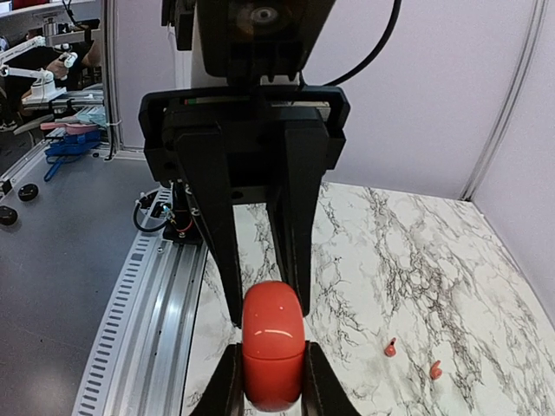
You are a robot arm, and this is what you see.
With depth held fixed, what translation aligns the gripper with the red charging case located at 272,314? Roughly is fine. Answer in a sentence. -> You point straight at the red charging case located at 272,314 after moving 0 centimeters left and 2 centimeters up.
